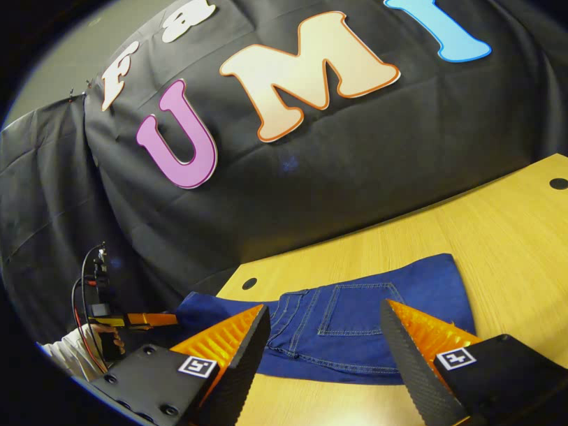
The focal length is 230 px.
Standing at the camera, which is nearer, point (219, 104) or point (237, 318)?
point (237, 318)

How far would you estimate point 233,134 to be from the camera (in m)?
0.53

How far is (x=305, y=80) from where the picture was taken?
0.42m

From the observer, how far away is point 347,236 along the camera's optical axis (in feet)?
1.86

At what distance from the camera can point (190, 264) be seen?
861mm

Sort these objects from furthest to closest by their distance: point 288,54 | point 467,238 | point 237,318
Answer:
point 288,54 → point 467,238 → point 237,318

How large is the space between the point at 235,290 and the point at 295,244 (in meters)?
0.24

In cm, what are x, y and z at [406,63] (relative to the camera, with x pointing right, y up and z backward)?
(24.7, 37.6, -32.3)

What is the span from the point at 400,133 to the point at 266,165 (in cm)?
33.0

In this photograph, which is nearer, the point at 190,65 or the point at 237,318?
the point at 237,318

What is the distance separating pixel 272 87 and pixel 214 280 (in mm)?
813

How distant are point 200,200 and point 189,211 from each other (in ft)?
0.25

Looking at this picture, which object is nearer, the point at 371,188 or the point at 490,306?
the point at 490,306

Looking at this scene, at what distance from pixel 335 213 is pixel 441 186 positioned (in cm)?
28.6

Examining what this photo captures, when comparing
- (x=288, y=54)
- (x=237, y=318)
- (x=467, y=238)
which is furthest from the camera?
(x=288, y=54)

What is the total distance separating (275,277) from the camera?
56.4cm

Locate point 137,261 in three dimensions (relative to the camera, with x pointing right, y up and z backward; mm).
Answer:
(-778, -278, -950)

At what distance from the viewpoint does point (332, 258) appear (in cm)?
50.8

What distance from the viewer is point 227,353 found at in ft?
0.28

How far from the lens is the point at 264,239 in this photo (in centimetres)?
67.8

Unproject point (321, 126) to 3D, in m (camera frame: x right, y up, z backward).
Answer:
(0.077, 0.219, -0.455)

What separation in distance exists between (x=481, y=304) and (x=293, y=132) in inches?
20.37

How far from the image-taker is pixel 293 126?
474 millimetres
